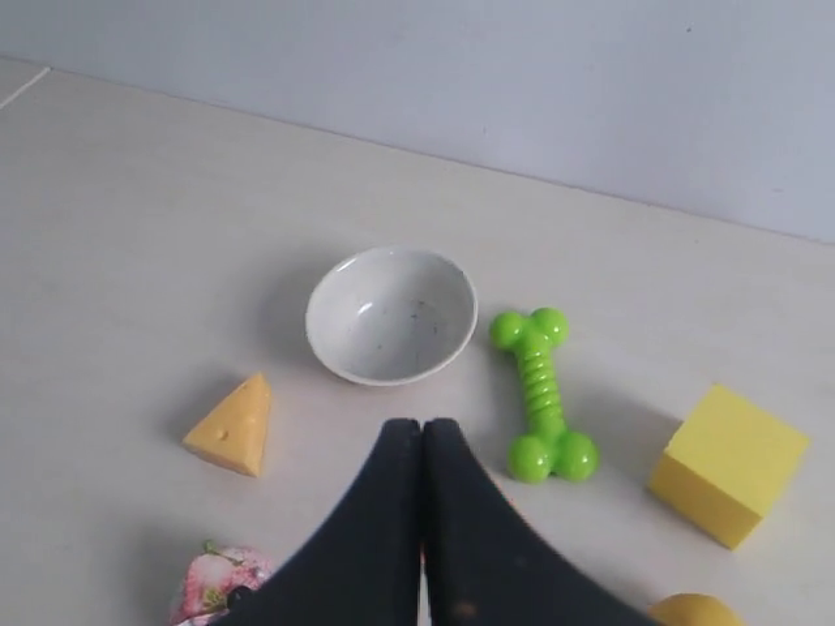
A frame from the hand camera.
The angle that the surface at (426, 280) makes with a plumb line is 24 degrees.
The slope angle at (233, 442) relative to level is 7 degrees.
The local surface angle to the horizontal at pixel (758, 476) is 3 degrees.
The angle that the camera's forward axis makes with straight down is 36 degrees.
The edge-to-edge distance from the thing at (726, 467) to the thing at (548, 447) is 3.2 cm.
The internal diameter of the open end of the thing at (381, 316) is 11.5 cm.
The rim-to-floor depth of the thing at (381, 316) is 4.6 cm.
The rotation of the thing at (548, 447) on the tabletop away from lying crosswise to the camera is 88 degrees.
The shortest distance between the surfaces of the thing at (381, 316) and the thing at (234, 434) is 4.1 cm.
